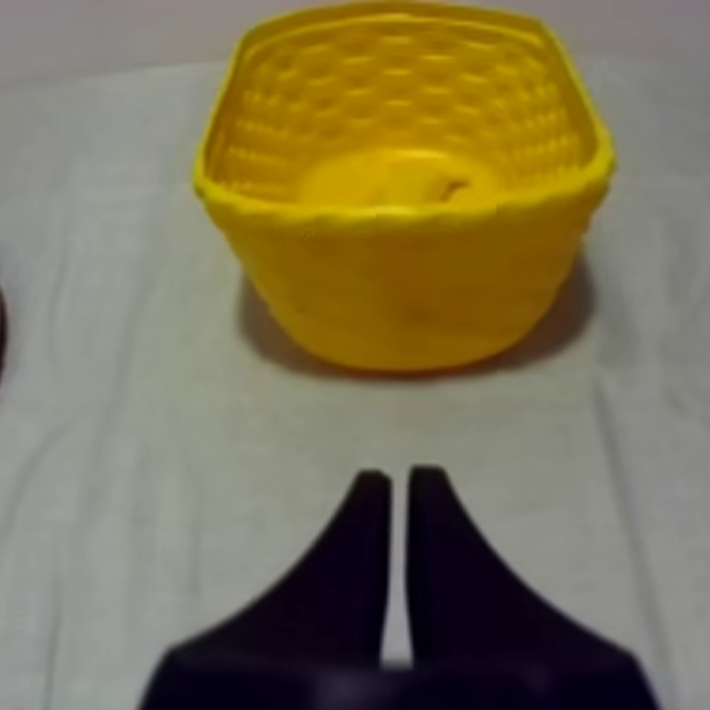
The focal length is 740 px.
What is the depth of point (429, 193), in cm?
44.2
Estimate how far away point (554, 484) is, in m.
0.304
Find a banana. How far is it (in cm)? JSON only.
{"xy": [386, 182], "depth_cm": 45.1}
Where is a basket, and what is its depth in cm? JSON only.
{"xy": [414, 284], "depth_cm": 29.0}
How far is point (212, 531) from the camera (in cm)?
28.7
